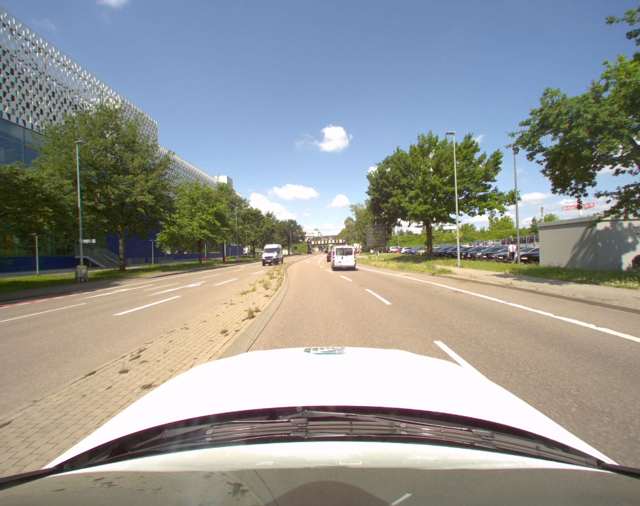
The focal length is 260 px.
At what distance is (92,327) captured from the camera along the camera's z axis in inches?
237

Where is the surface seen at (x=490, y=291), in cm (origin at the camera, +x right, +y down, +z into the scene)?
(620, 137, 931)

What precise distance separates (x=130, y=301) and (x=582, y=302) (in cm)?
1481

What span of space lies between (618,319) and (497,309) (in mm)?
2098

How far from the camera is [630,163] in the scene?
25.7ft

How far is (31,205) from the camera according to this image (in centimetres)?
1791

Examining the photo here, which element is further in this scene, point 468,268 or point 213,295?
point 468,268

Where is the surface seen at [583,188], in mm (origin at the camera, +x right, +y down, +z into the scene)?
(11012, -2670, 10602)

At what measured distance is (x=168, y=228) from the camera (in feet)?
107

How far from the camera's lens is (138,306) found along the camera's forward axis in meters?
8.52

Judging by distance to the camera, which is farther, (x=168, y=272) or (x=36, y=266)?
(x=36, y=266)

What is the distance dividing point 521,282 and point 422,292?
193 inches

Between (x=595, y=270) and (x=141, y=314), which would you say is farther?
(x=595, y=270)

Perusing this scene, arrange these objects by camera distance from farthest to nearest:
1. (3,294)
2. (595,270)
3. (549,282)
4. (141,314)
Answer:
(3,294) > (595,270) > (549,282) > (141,314)

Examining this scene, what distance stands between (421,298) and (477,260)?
676 inches

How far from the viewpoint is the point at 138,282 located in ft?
62.7

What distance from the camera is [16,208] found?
15816 mm

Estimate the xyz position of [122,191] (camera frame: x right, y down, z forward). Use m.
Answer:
(-18.14, -5.55, 23.47)

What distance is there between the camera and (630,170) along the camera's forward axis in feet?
26.2

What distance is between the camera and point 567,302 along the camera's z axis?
7.22m

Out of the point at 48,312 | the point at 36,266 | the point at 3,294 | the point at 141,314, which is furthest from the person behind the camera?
the point at 36,266

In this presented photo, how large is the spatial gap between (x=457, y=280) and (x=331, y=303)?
8485 mm

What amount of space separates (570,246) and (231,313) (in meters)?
17.9
